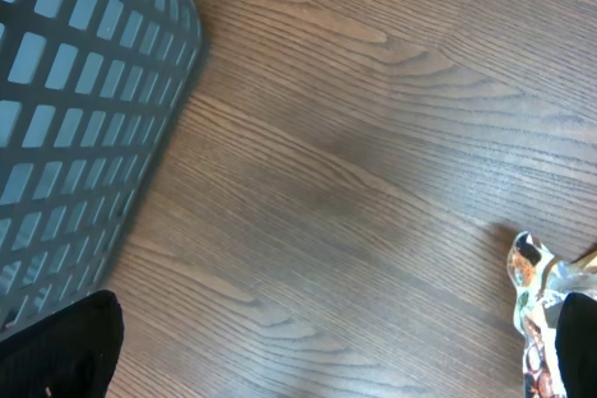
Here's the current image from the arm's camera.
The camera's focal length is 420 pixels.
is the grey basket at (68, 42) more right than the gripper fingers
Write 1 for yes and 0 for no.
0
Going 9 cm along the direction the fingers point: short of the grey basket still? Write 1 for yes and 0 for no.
1
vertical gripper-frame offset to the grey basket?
Up by 3.4 cm.
